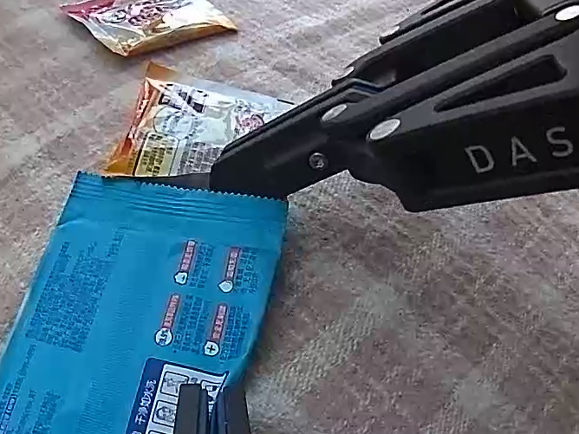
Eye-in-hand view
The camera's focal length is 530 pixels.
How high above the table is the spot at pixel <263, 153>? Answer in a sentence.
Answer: Its height is 2.5 cm.
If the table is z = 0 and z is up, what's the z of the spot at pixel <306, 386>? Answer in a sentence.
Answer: It's 0.0 cm up.
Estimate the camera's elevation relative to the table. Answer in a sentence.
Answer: The camera is at 12.9 cm.
